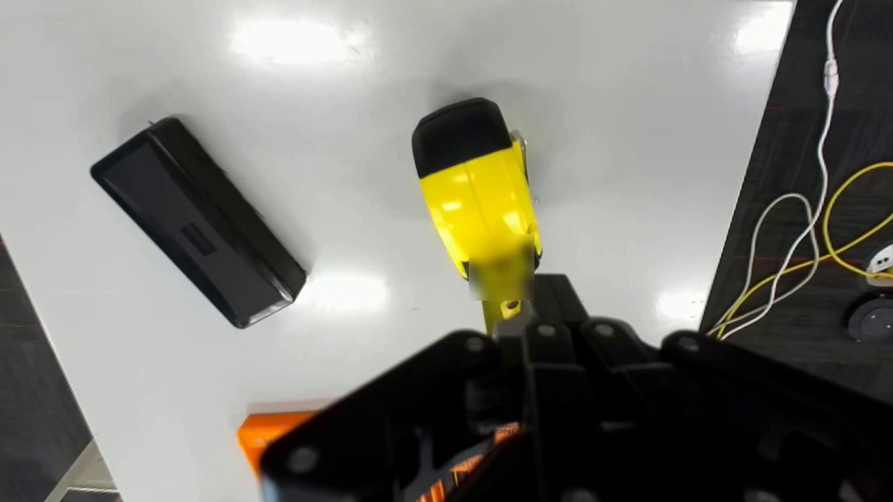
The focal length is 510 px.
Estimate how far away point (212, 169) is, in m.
0.286
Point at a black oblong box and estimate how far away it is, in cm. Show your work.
Position in the image: (201, 224)
Endpoints: (129, 140), (273, 312)
Apparent size = √((273 - 129)² + (312 - 140)²) = 224 px
Real size ≈ 11.8 cm
Depth = focal length · real size / apparent size = 510 · 11.8 / 224 = 26.9 cm
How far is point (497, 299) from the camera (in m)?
0.215
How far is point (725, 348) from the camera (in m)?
0.119
